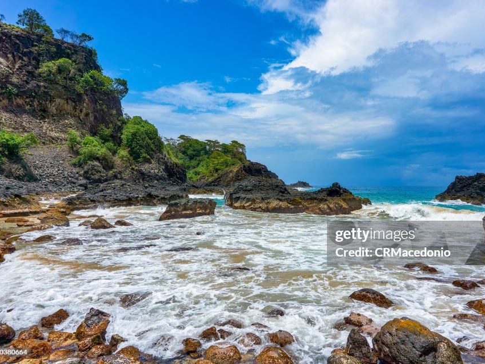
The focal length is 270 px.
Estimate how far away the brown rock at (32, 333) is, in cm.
384.4
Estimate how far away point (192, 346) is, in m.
3.680
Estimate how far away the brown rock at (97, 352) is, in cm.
348.4
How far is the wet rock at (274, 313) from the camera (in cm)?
465.2
